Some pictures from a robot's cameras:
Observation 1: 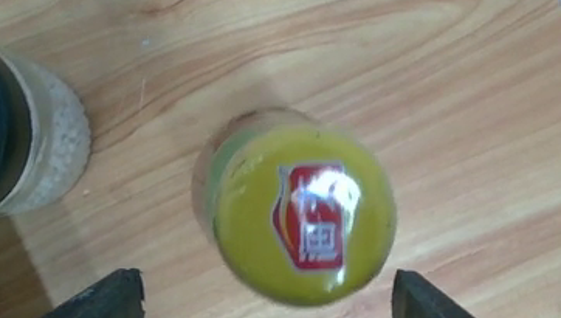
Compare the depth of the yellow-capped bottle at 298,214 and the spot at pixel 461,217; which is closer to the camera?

The yellow-capped bottle at 298,214

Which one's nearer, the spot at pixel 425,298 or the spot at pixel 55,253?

The spot at pixel 425,298

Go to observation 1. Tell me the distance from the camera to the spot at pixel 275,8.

31 centimeters

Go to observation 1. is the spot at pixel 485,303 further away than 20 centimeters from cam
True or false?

True

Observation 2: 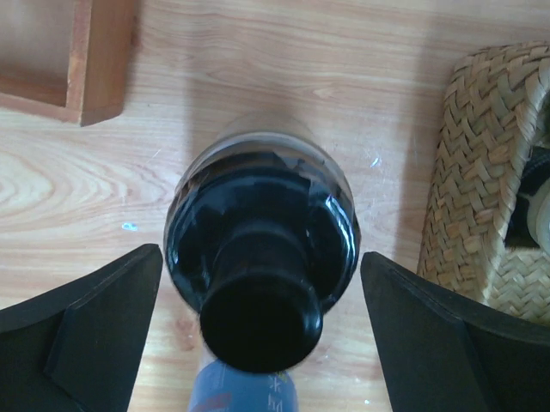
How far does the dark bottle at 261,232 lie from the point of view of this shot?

9 centimeters

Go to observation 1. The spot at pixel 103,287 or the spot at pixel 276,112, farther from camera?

The spot at pixel 276,112

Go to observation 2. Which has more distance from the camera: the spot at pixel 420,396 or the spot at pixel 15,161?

The spot at pixel 15,161

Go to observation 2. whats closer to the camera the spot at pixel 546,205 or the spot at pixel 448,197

The spot at pixel 546,205

